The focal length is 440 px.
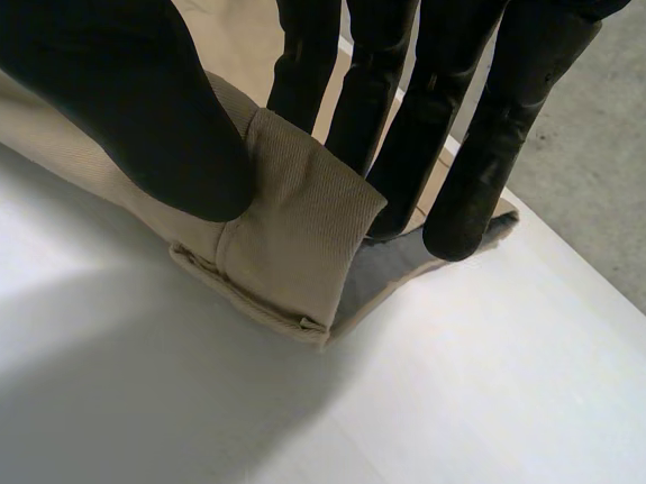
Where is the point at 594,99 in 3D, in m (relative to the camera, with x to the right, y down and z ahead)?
(0.333, -0.175, 0.545)

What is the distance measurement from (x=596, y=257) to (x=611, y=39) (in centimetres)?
26.5

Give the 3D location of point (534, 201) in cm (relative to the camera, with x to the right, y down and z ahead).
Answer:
(28.7, -5.5, 60.5)

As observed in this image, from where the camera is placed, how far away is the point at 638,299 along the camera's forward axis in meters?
0.566

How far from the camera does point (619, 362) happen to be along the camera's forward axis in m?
0.434

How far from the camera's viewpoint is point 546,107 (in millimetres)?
573

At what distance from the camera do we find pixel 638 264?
1.829ft

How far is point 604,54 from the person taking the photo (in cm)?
53.0

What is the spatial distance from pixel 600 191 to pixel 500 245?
0.652ft

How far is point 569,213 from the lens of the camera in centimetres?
58.7

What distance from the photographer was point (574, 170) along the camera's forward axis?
57.3 cm

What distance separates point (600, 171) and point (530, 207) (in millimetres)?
91

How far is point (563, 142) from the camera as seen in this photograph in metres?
0.572

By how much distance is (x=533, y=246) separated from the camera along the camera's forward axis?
20.40 inches

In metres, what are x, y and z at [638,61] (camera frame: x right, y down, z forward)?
(0.365, -0.209, 0.515)

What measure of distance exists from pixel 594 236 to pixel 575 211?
4.0cm
